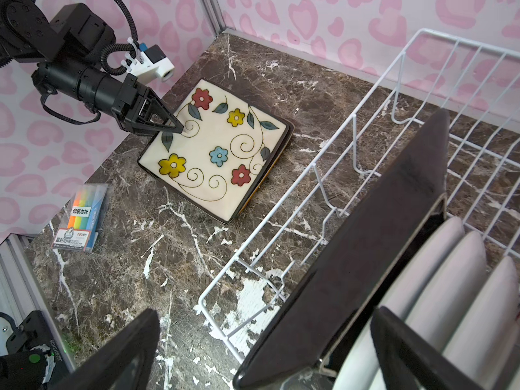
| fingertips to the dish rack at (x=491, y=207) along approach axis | 20.1 cm |
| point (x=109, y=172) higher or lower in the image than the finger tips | higher |
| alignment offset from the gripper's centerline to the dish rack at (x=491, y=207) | 32.4 cm to the right / 6.4 cm down |
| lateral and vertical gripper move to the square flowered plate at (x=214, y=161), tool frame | 8.7 cm to the left / 4.3 cm down |
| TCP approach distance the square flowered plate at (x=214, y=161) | 33.1 cm |
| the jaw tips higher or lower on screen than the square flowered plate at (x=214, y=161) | lower |
